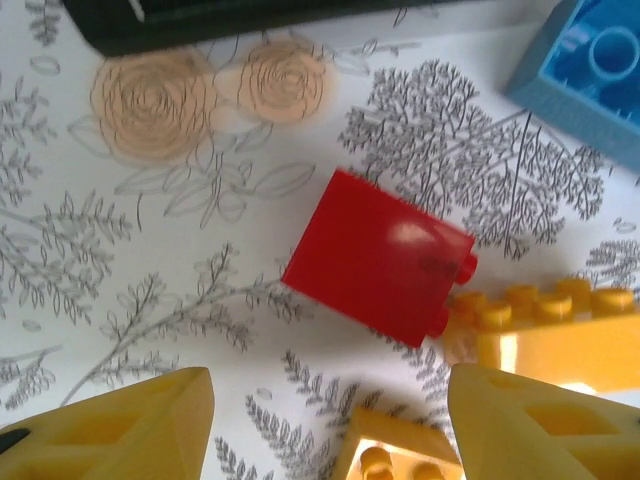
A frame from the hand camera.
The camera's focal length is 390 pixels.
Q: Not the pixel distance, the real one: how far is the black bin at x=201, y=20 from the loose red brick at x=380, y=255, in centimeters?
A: roughly 7.2 cm
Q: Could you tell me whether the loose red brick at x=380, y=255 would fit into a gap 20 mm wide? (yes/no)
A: no
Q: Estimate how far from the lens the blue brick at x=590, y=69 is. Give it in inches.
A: roughly 4.0 in
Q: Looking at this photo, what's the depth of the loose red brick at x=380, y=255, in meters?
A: roughly 0.095 m
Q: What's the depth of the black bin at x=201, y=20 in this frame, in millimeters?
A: roughly 94 mm
